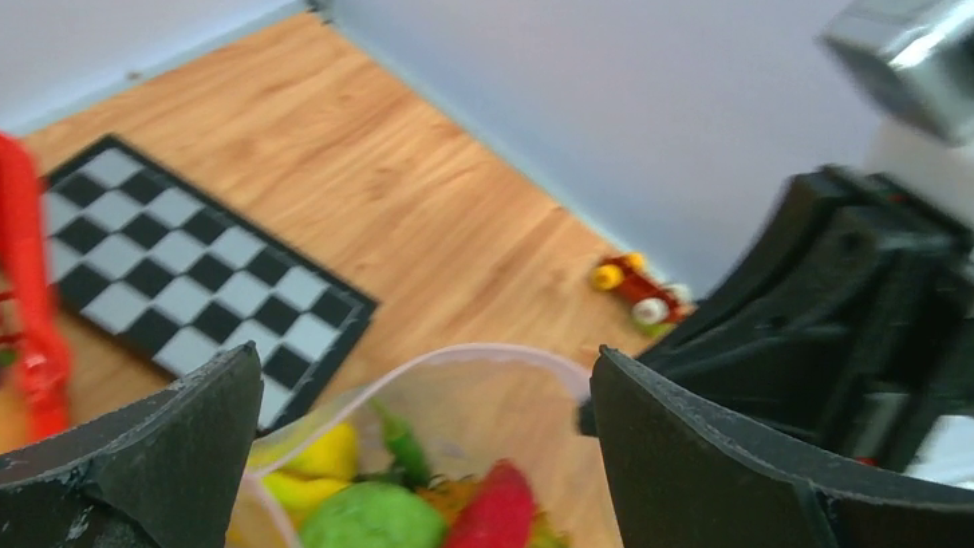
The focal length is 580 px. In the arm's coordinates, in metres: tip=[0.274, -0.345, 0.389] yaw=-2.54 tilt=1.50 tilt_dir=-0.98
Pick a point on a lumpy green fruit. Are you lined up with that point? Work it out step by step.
Lumpy green fruit: at (373, 535)
Going straight down, the gripper lands at: (352, 491)
Gap right in the picture ≈ 0.009 m
Gap up in the picture ≈ -0.018 m
Picture right, in the arm's axes = (cos(yaw), sin(yaw)) = (cos(-2.54), sin(-2.54)) = (-0.824, -0.566)
Picture up, in the arm's axes = (-sin(yaw), cos(yaw)) = (0.566, -0.824)
Move = gap right × picture right + gap up × picture up = 0.009 × (-0.824, -0.566) + (-0.018) × (0.566, -0.824) = (-0.018, 0.010) m
Goal = tip + move = (0.274, -0.345) + (-0.018, 0.010) = (0.256, -0.335) m
Distance to move = √((-0.018)² + 0.010²) = 0.021 m
Lined up (within 0.02 m)? 0.021 ≥ 0.02, so no
